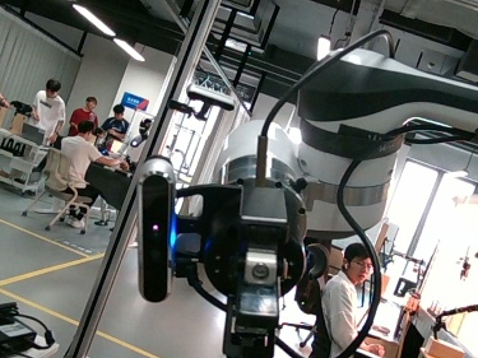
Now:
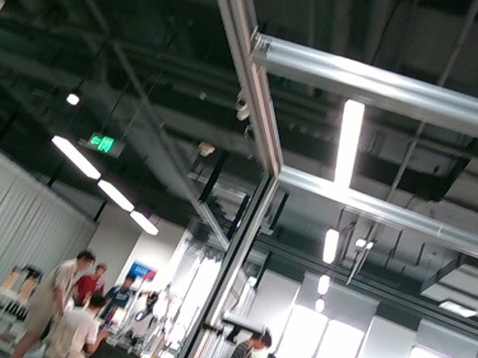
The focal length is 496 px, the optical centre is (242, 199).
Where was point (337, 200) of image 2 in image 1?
out of view
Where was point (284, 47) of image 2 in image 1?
out of view
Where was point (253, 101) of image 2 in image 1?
out of view
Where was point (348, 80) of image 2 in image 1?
out of view
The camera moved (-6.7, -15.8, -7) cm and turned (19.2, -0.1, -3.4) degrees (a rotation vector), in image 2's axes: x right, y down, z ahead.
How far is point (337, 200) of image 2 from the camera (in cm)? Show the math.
In image 1: out of view, so can't triangulate
Depth ≈ 132.4 cm
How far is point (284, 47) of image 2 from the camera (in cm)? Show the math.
In image 1: out of view, so can't triangulate
Depth ≈ 86.6 cm
